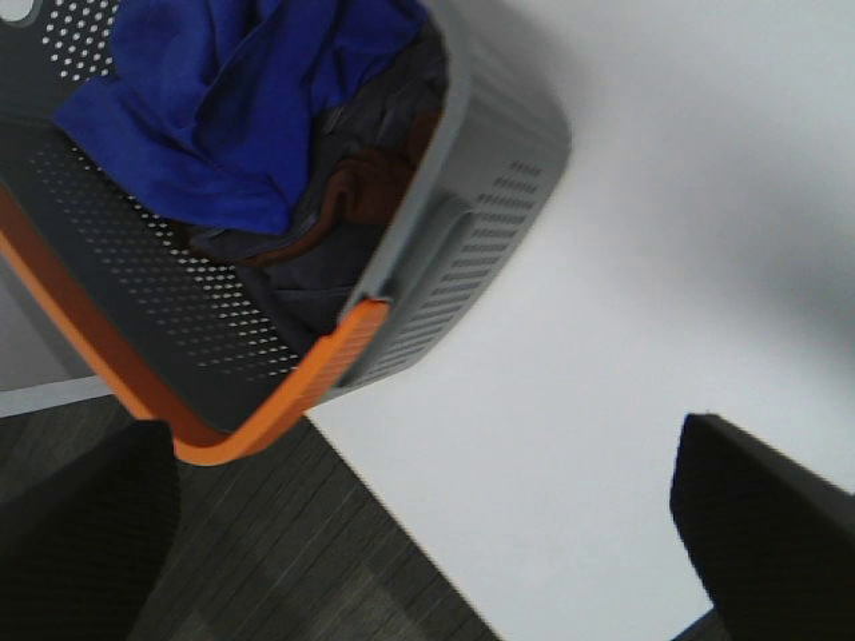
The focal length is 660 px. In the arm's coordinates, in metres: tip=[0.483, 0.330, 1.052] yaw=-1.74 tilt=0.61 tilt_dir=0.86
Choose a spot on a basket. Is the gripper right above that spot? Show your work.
Basket: at (454, 227)
Where the gripper would land: (685, 320)
Gap right in the picture ~ -0.090 m
Gap up in the picture ~ 0.051 m
Picture right, in the arm's axes = (cos(yaw), sin(yaw)) = (cos(-1.74), sin(-1.74)) = (-0.168, -0.986)
Picture up, in the arm's axes = (-sin(yaw), cos(yaw)) = (0.986, -0.168)
Move = gap right * picture right + gap up * picture up = -0.090 * (-0.168, -0.986) + 0.051 * (0.986, -0.168) = (0.065, 0.080) m
Target = tip + move = (0.483, 0.330) + (0.065, 0.080) = (0.548, 0.410) m
Length of the move = sqrt(0.065**2 + 0.080**2) = 0.103 m
Lined up (within 0.02 m)? 0.103 >= 0.02, so no
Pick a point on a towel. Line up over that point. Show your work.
Towel: at (242, 108)
Where the gripper would land: (685, 320)
Gap right in the picture ~ -0.268 m
Gap up in the picture ~ 0.129 m
Picture right, in the arm's axes = (cos(yaw), sin(yaw)) = (cos(-1.74), sin(-1.74)) = (-0.168, -0.986)
Picture up, in the arm's axes = (-sin(yaw), cos(yaw)) = (0.986, -0.168)
Move = gap right * picture right + gap up * picture up = -0.268 * (-0.168, -0.986) + 0.129 * (0.986, -0.168) = (0.172, 0.243) m
Target = tip + move = (0.483, 0.330) + (0.172, 0.243) = (0.655, 0.573) m
Length of the move = sqrt(0.172**2 + 0.243**2) = 0.298 m
Lined up already (within 0.02 m)? 0.298 >= 0.02, so no
